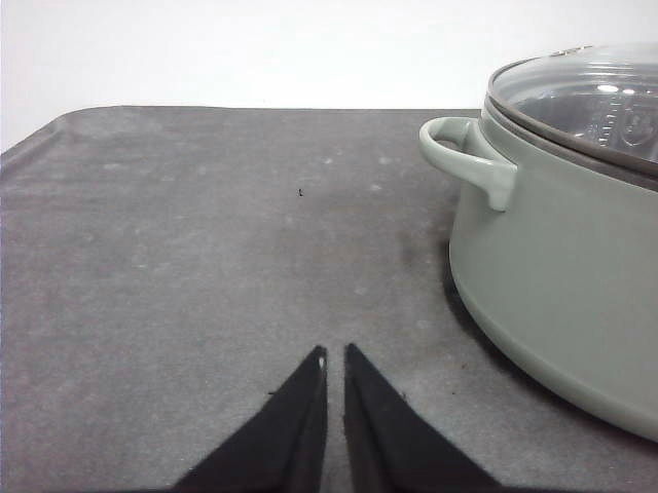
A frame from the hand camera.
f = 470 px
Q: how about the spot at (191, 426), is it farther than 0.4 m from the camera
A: nope
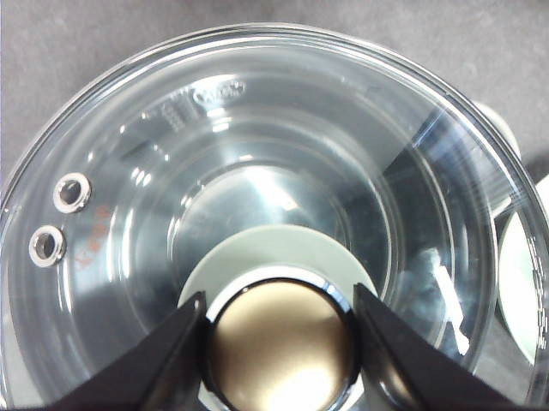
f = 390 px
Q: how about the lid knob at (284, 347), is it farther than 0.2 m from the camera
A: nope
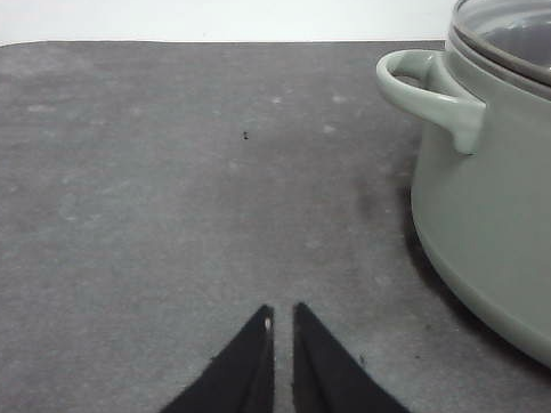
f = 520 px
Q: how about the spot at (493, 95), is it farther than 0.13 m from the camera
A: yep
